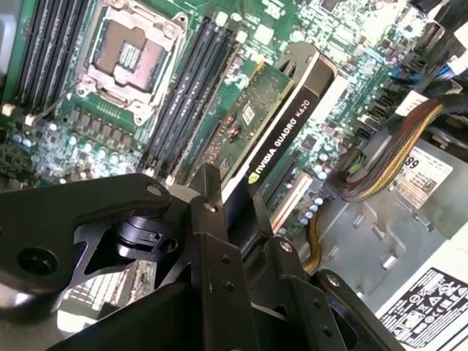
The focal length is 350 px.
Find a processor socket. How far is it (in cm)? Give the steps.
Pixel: (131, 49)
Endpoints: (85, 46), (172, 73)
Size in pixels = √((172 - 85)² + (73 - 46)²) = 91 px
True size ≈ 7.6 cm
Depth = focal length · true size / size in pixels = 350 · 7.6 / 91 = 29.2 cm
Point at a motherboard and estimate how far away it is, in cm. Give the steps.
Pixel: (149, 84)
Endpoints: (13, 53), (368, 122)
Size in pixels = √((368 - 13)² + (122 - 53)²) = 362 px
True size ≈ 32.1 cm
Depth = focal length · true size / size in pixels = 350 · 32.1 / 362 = 31.0 cm
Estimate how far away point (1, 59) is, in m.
0.297
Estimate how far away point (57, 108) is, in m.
0.320
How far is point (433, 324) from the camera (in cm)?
25.3
